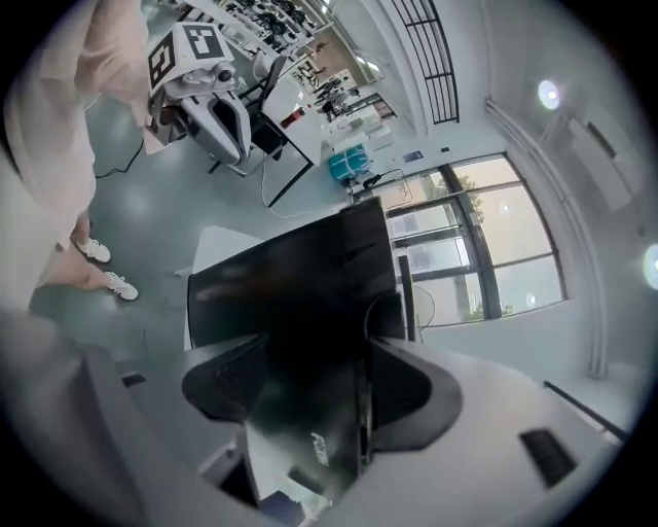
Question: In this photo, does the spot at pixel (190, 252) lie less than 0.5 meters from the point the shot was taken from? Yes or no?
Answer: no

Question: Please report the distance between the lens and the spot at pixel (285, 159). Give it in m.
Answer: 2.26

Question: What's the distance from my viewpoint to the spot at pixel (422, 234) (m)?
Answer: 3.22

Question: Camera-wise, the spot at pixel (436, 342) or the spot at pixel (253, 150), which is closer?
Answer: spot at pixel (253, 150)

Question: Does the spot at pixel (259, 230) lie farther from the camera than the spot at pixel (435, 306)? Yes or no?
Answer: no

